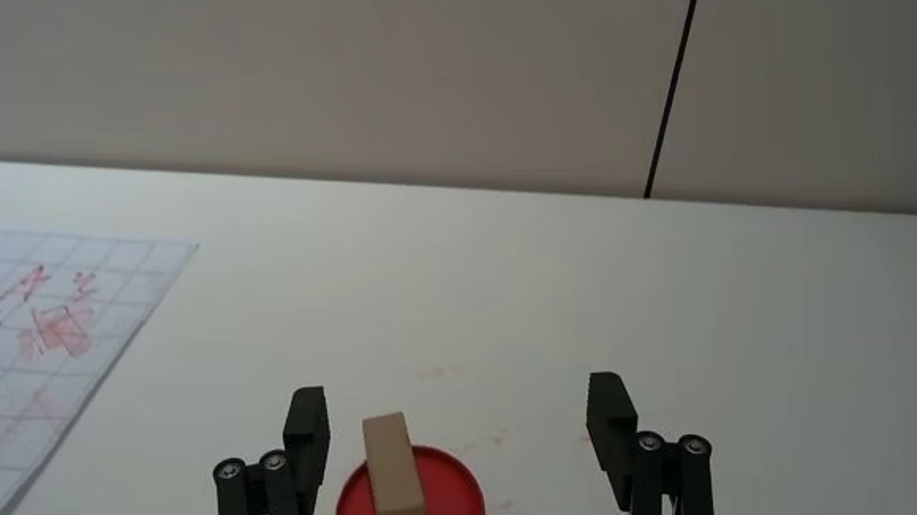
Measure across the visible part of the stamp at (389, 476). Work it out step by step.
Real size ≈ 1.9 cm
Edges: (370, 480), (418, 471)
Size in the image = sqrt((418 - 370)^2 + (480 - 471)^2) = 49 px
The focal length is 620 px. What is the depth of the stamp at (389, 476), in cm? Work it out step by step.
Depth = focal length * real size / size in the image = 620 * 1.9 / 49 = 24.0 cm
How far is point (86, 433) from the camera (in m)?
0.299
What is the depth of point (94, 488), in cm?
27.7
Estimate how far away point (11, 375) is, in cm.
32.4
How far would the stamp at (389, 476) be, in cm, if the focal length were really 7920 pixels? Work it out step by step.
Depth = focal length * real size / size in the image = 7920 * 1.9 / 49 = 307.1 cm
